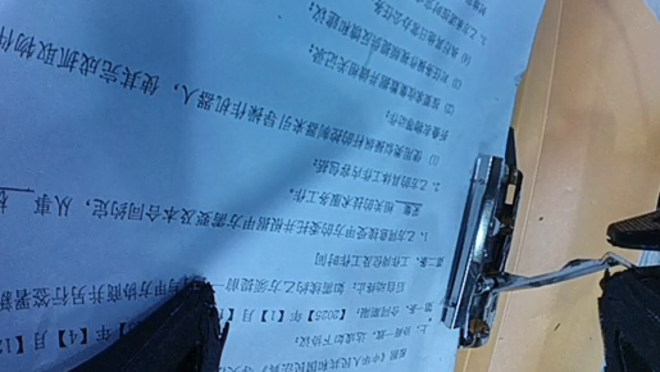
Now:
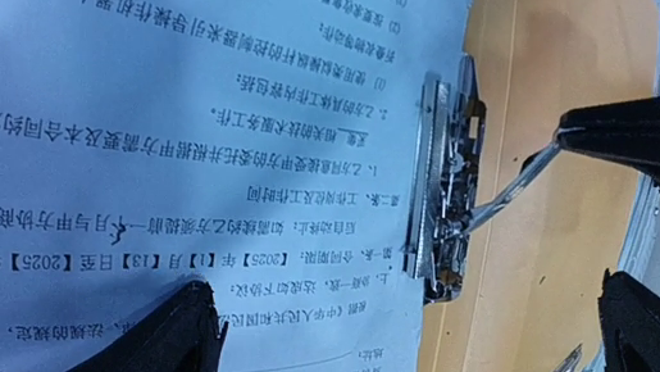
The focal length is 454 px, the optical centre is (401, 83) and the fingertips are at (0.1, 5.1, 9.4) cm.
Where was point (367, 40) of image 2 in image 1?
[425, 122]
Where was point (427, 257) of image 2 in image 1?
[464, 310]
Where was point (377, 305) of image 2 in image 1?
[416, 352]
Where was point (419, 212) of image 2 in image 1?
[462, 272]
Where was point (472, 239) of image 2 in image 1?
[501, 294]
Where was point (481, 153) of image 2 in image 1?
[516, 219]
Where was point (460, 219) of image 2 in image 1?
[494, 278]
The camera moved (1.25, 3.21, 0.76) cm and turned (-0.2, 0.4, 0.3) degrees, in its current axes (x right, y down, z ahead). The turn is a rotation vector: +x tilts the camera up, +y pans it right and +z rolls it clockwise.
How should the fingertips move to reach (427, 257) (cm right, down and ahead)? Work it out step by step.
Match in image 1: (464, 310)
Lens distortion: too large to triangulate
Depth by eye: about 14.8 cm
Right of the camera: about 0.9 cm
Down from the camera: about 6.0 cm
Offset = (right, down, depth) - fingertips = (0.9, 6.0, 14.8) - (0.1, 5.1, 9.4) = (0.8, 0.9, 5.4) cm
Between the fingers? no
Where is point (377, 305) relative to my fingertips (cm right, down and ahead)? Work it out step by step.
Match in image 1: (416, 352)
Lens distortion: too large to triangulate
Depth by eye: about 13.4 cm
Right of the camera: about -0.8 cm
Down from the camera: about 7.2 cm
Offset = (right, down, depth) - fingertips = (-0.8, 7.2, 13.4) - (0.1, 5.1, 9.4) = (-0.9, 2.1, 4.0) cm
Between the fingers? no
